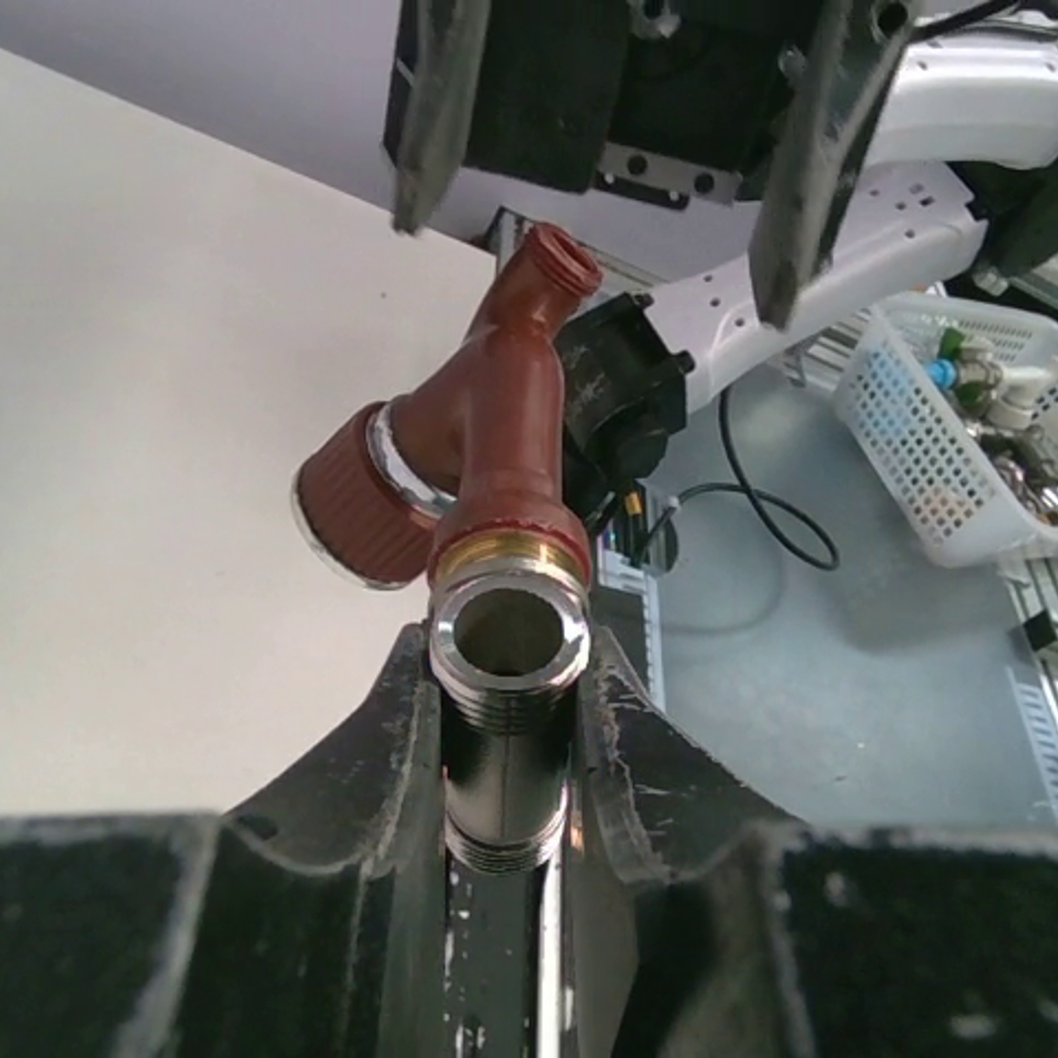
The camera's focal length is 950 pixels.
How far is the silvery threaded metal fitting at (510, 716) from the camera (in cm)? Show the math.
Physical size ≈ 5.1 cm
Endpoints: (510, 532), (510, 869)
Size in pixels = 869 - 532 = 337 px
Depth = focal length × physical size / size in pixels = 950 × 5.1 / 337 = 14.4 cm
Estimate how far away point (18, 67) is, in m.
0.663
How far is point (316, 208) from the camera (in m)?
0.718
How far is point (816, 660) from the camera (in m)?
0.669
